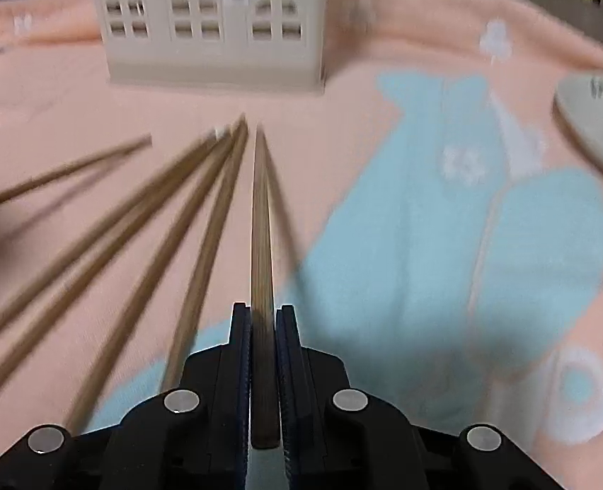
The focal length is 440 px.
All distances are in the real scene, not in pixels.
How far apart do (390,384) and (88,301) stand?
145mm

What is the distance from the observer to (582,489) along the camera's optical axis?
13.7 centimetres

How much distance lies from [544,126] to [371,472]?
0.36 meters

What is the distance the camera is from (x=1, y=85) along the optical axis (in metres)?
0.34

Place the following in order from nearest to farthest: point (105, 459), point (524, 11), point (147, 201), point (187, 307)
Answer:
point (105, 459) < point (187, 307) < point (147, 201) < point (524, 11)

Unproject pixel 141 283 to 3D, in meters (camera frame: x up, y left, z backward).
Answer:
(-0.020, 0.077, -0.202)

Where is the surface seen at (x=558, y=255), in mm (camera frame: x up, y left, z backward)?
(-9, -153, -227)

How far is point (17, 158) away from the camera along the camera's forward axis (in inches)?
10.48

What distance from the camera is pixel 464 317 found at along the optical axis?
19.9cm

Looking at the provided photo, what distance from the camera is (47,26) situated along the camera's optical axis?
401mm

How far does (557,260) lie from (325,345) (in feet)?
0.48

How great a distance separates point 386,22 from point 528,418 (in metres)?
0.37

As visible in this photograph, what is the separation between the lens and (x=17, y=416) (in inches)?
5.89

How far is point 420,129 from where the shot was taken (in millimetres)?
309

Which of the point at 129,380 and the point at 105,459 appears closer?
the point at 105,459

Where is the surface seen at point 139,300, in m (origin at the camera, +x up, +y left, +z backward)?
(-0.028, 0.076, -0.196)

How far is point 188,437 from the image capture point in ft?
0.24

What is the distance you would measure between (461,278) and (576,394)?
0.284 ft

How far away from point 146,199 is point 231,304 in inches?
3.57

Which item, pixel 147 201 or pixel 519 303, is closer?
pixel 519 303

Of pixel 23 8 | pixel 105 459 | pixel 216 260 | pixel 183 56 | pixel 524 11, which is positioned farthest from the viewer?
pixel 23 8

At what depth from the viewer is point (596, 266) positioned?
8.67 inches

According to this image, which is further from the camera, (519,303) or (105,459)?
(519,303)
